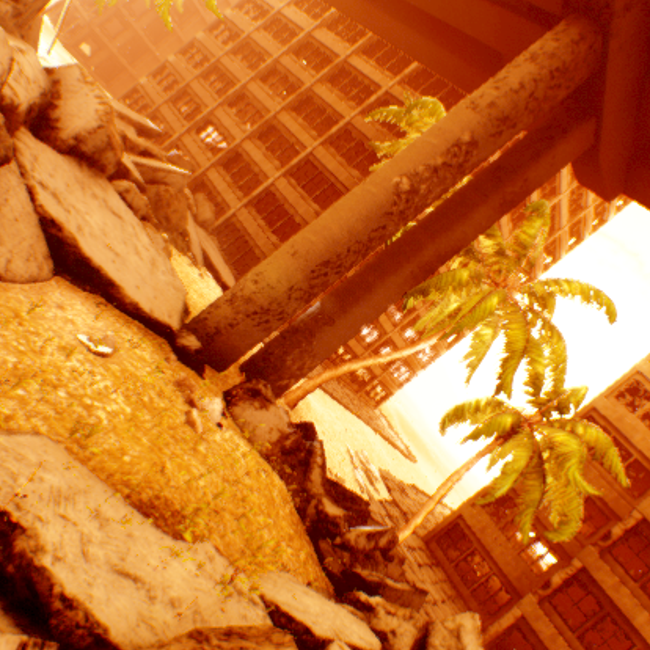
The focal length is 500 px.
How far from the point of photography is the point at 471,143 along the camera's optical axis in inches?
504

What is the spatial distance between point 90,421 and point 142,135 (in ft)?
68.2

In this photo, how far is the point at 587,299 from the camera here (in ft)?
50.3

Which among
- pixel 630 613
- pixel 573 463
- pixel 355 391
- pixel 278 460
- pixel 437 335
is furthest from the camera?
pixel 355 391

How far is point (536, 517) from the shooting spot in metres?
24.7

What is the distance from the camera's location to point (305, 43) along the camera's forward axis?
36.3 meters

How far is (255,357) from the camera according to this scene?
15.9 meters

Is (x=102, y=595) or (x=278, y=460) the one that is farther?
(x=278, y=460)

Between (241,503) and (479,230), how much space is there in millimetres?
11284

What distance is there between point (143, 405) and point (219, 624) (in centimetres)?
389

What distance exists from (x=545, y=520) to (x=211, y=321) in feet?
66.7

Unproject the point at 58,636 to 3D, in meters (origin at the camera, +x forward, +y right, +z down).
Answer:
(4.12, -2.07, 2.44)

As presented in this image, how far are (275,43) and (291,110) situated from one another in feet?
26.3

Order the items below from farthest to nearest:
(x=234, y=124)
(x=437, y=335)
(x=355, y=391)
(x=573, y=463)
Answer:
1. (x=355, y=391)
2. (x=234, y=124)
3. (x=437, y=335)
4. (x=573, y=463)

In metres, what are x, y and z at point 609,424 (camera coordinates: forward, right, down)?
(24.97, 14.76, 5.13)

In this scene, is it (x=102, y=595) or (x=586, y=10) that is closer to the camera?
(x=102, y=595)

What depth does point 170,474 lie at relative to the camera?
7113mm

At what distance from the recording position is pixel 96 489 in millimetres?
5959

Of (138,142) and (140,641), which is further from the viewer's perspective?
(138,142)

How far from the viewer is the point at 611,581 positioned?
18.3 m

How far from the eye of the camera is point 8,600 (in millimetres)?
4299

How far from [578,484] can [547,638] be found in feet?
35.0

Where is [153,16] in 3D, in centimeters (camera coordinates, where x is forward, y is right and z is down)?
(5025, -1663, -3026)
